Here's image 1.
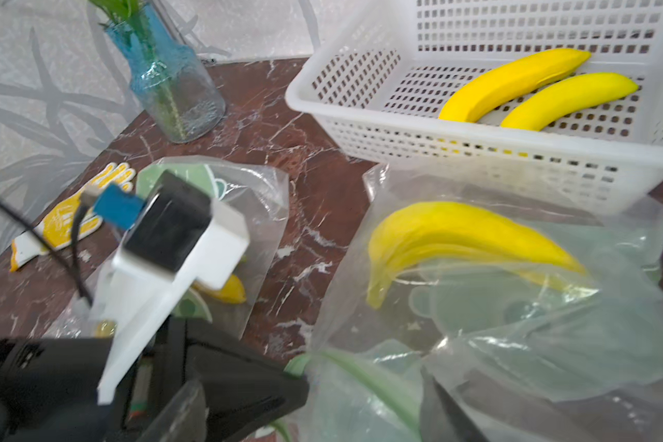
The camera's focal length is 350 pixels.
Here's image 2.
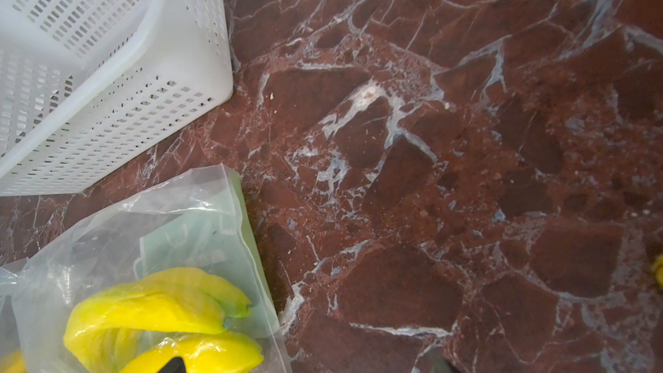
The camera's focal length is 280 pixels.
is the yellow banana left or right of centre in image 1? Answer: right
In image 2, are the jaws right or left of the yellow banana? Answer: right
